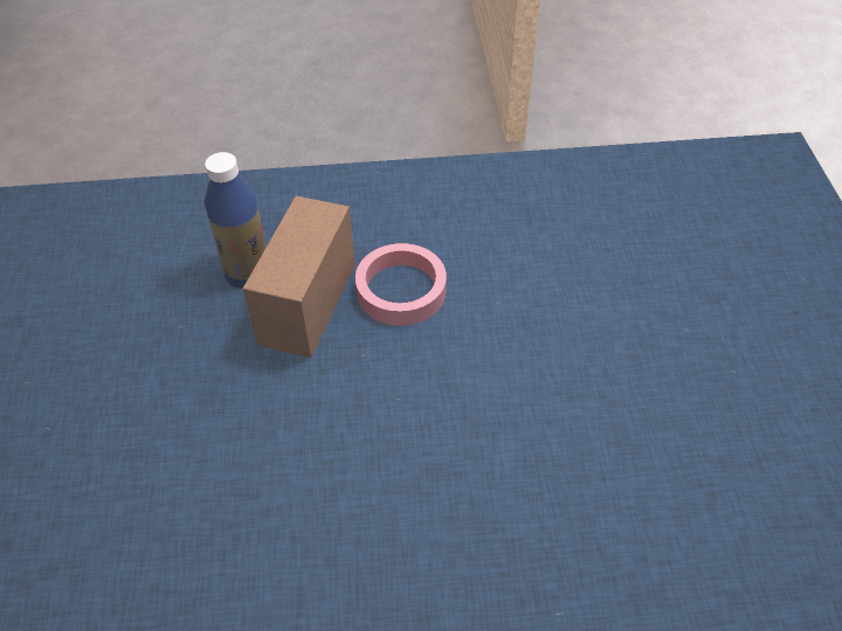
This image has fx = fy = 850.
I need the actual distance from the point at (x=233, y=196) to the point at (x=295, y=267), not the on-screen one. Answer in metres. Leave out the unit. 0.096
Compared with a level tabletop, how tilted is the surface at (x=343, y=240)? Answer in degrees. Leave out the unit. 90
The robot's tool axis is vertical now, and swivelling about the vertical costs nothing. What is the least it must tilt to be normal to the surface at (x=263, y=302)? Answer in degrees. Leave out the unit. 90
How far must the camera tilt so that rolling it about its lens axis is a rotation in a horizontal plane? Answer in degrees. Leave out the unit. 39
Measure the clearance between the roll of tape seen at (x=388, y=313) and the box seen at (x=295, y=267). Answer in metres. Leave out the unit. 0.012
